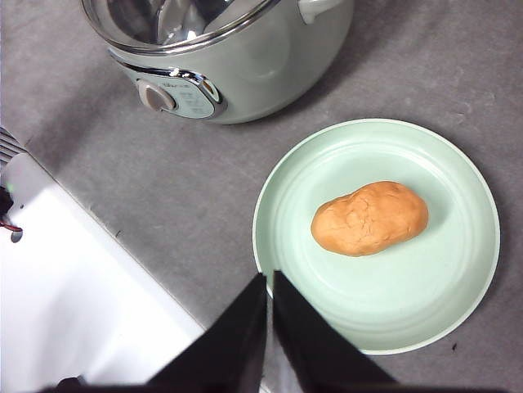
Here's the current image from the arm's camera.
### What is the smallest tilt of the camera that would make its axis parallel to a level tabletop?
~64°

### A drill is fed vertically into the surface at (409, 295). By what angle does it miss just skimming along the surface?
~87°

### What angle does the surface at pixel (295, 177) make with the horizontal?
~33°

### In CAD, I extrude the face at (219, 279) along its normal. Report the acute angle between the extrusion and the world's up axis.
~0°

